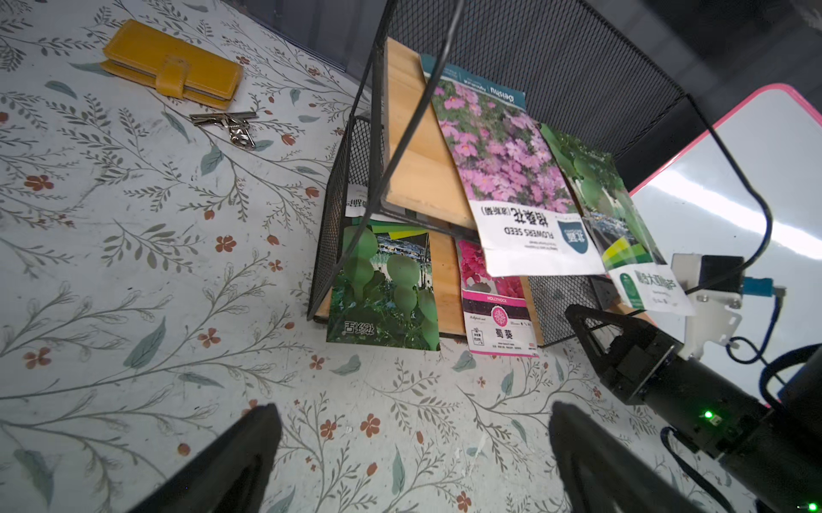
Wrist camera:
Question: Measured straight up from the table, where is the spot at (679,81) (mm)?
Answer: 234 mm

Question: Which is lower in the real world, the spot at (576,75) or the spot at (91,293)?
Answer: the spot at (91,293)

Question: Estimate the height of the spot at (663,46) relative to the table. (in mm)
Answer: 249 mm

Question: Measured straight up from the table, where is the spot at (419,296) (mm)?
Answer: 42 mm

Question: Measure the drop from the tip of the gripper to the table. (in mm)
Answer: 172 mm

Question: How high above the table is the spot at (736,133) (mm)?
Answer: 243 mm

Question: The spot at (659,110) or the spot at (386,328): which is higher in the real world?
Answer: the spot at (659,110)

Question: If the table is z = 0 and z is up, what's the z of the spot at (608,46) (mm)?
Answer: 213 mm

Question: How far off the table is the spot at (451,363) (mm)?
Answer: 0 mm

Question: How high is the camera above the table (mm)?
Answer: 268 mm

